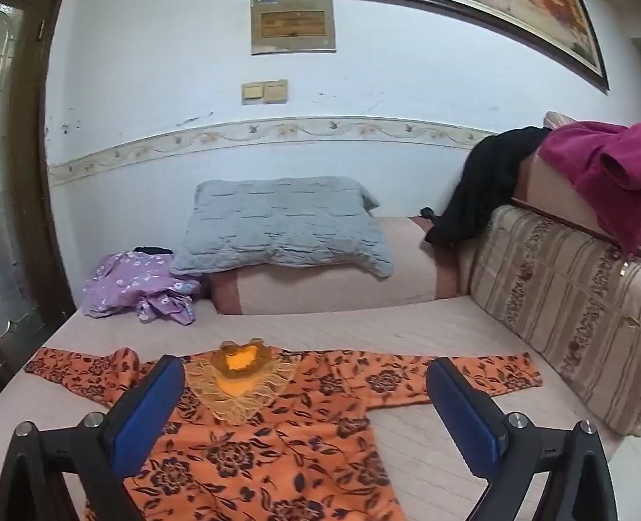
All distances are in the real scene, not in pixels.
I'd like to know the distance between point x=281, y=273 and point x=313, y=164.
approx. 46.1 centimeters
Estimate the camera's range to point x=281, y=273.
approx. 85.4 centimeters
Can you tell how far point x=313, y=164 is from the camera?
approx. 106.3 centimeters
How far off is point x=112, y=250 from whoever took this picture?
approx. 108.9 centimeters
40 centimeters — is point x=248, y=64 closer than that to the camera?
no
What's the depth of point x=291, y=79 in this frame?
approx. 95.2 centimeters
